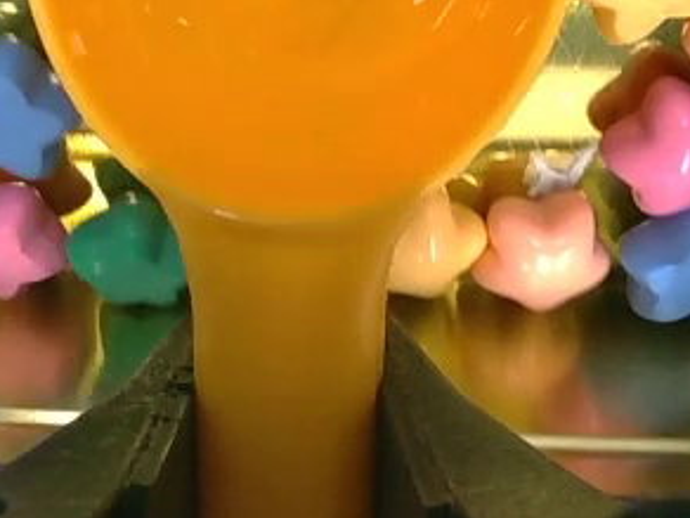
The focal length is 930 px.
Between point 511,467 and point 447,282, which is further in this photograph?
point 447,282

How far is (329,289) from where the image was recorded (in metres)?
0.102

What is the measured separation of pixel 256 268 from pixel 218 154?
0.042 feet

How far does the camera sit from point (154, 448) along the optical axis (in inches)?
3.64

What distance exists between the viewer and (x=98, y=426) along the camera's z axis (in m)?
0.098

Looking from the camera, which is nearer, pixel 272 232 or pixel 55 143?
pixel 272 232

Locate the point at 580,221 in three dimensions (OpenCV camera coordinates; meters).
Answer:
(0.040, -0.007, 0.161)

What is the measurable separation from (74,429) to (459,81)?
55mm

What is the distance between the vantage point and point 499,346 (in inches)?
6.83

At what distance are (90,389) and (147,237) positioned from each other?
2.8 centimetres

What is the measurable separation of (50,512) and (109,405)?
0.030m

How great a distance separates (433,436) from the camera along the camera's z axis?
9.7 cm

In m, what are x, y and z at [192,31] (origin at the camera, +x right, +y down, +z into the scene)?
(-0.017, -0.026, 0.103)

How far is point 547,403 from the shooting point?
16.5 centimetres

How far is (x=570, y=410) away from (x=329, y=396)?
0.072 metres

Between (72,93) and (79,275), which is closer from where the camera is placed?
(72,93)

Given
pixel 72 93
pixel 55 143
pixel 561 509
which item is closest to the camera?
pixel 561 509

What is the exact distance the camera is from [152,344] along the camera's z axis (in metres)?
0.164

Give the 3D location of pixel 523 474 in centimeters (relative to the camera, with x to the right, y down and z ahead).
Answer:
(1.6, 2.0, 8.7)

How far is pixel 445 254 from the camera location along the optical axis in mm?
161

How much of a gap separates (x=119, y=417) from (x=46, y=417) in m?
0.061

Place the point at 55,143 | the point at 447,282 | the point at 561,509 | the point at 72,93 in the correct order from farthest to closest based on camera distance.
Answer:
the point at 447,282, the point at 55,143, the point at 72,93, the point at 561,509

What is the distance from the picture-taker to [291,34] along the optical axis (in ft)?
0.345
